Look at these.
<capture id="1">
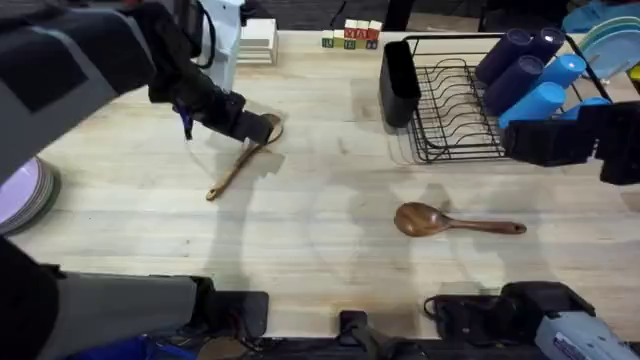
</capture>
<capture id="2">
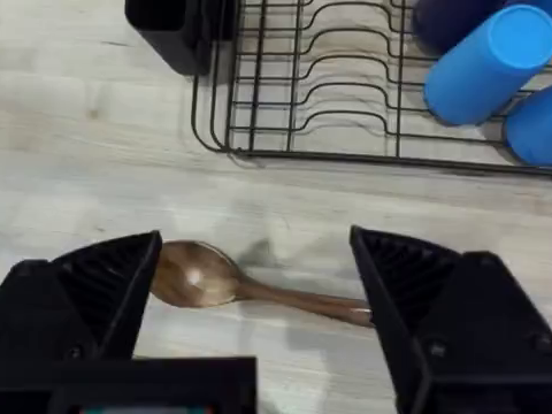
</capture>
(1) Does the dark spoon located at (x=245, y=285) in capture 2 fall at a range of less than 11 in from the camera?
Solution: Nope
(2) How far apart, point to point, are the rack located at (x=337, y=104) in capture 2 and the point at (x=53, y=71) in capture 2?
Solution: About 12.7 in
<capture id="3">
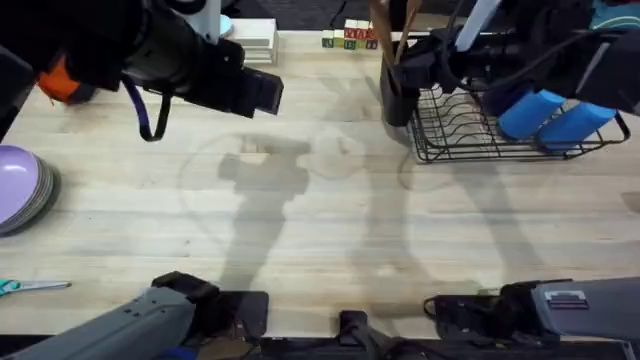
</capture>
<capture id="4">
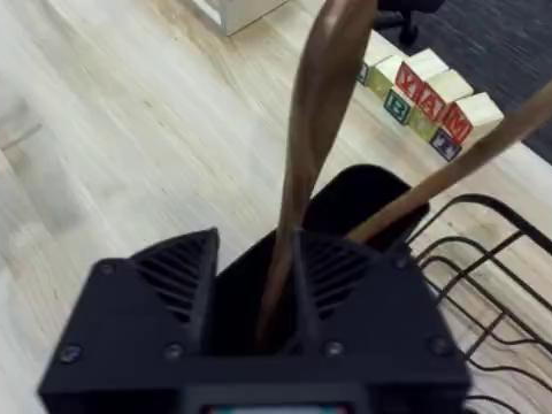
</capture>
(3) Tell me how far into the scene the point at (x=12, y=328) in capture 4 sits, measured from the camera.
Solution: About 13.2 in
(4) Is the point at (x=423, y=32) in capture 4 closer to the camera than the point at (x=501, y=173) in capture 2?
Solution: Nope
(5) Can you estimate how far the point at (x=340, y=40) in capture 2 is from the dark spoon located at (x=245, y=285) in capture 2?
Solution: About 11.0 in
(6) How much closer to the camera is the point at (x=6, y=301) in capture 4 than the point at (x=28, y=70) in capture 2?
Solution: 4.9 in
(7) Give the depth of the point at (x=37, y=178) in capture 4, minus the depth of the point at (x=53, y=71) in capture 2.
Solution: -2.8 in
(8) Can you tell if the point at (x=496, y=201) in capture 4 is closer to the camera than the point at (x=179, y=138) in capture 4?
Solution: Yep
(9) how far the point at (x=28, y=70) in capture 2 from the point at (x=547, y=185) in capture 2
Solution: About 22.6 in
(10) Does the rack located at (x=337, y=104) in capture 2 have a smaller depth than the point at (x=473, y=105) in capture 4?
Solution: Nope
